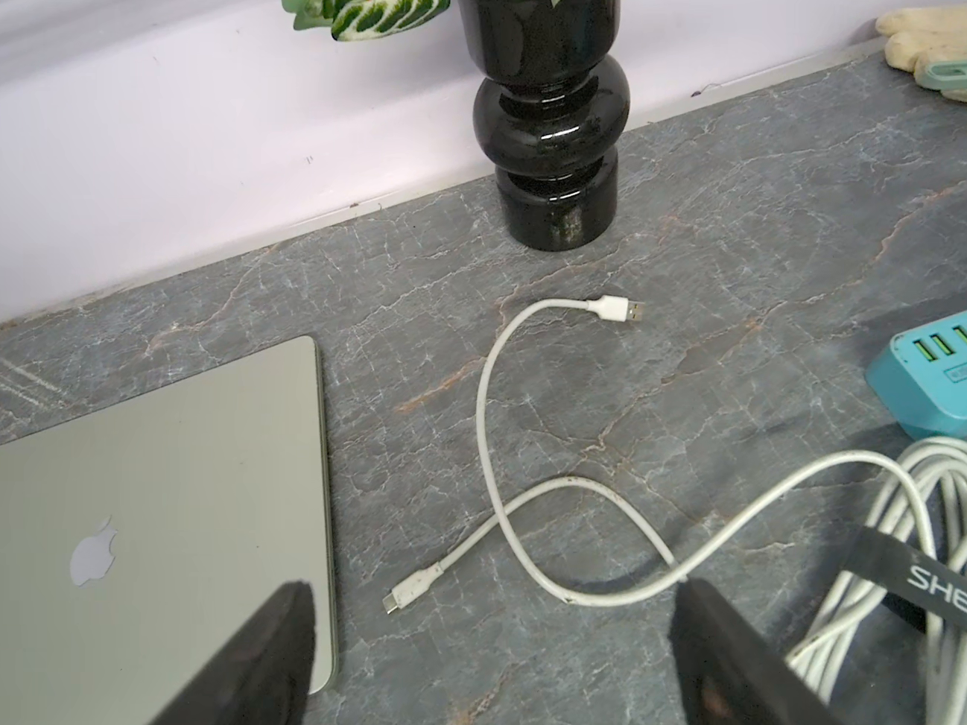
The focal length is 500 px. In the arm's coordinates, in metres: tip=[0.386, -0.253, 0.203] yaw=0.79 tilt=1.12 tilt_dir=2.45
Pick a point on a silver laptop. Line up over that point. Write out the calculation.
Silver laptop: at (100, 545)
Where the gripper would land: (548, 681)
Gap right in the image ~ -0.278 m
Gap up in the image ~ 0.071 m
Image right, in the arm's axes = (cos(yaw), sin(yaw)) = (cos(0.79), sin(0.79)) = (0.704, 0.710)
Image up, in the arm's axes = (-sin(yaw), cos(yaw)) = (-0.710, 0.704)
Move = gap right * image right + gap up * image up = -0.278 * (0.704, 0.710) + 0.071 * (-0.710, 0.704) = (-0.246, -0.147) m
New position = tip + move = (0.386, -0.253) + (-0.246, -0.147) = (0.140, -0.400) m
Distance to move = sqrt((-0.246)**2 + (-0.147)**2) = 0.287 m
Lined up already (within 0.02 m)? 0.287 >= 0.02, so no
